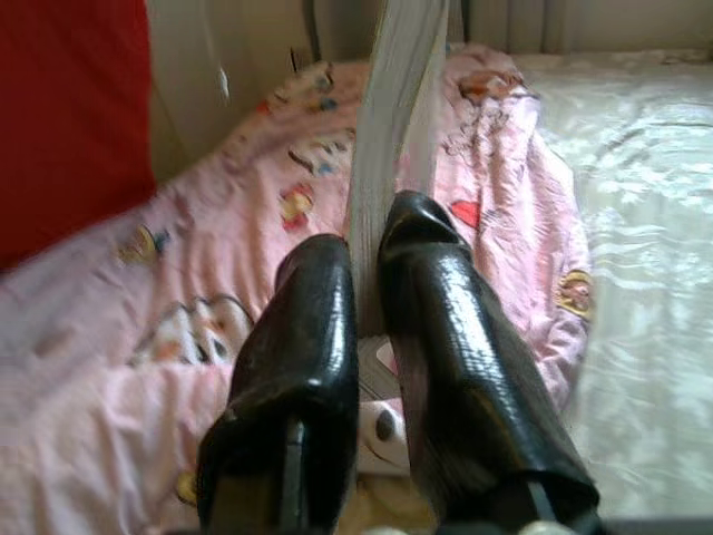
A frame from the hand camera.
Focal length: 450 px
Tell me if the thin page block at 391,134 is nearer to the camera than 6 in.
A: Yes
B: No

A

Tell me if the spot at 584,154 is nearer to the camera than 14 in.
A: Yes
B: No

B

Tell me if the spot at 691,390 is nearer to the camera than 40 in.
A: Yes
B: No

A

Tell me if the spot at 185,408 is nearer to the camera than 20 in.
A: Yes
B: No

A

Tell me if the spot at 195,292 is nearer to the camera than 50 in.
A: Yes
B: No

A

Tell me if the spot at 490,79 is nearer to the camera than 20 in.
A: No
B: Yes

A

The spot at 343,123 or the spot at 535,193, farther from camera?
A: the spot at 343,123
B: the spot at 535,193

A

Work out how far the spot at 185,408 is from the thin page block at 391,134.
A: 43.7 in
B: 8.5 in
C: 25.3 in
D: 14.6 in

D

